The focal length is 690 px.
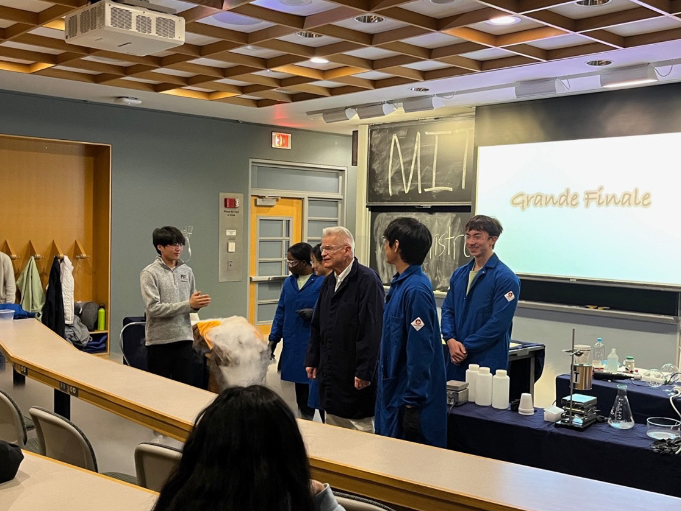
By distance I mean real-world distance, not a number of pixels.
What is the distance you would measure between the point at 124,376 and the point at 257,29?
8.58ft

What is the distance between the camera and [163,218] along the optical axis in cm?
821

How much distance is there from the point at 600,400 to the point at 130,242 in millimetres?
5622

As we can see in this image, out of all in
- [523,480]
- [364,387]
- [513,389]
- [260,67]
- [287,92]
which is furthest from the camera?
[287,92]

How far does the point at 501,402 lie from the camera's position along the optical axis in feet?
11.2

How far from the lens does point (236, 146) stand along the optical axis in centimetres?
877

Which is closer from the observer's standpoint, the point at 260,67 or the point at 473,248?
the point at 473,248

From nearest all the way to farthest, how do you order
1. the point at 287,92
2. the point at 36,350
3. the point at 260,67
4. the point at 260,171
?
the point at 36,350 < the point at 260,67 < the point at 287,92 < the point at 260,171

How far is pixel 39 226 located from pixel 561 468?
6.23 meters

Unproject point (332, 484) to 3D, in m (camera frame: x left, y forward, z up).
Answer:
(0.02, 2.19, -0.73)

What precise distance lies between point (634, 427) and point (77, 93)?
6.11 meters

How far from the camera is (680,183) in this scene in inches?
222

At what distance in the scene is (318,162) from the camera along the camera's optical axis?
31.6ft

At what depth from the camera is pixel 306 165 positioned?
9.49m

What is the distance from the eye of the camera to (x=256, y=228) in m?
9.18

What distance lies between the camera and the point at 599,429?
3.05 meters

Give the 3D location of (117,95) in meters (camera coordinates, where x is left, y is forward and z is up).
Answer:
(2.29, 7.16, 1.65)

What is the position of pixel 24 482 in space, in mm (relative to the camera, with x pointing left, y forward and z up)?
(957, 2113, -687)

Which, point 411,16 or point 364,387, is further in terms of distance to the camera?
point 411,16

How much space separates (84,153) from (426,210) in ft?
12.8

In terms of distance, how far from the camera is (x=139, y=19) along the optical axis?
378 cm

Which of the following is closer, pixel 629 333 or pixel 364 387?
pixel 364 387

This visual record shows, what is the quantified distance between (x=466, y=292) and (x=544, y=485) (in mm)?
2278
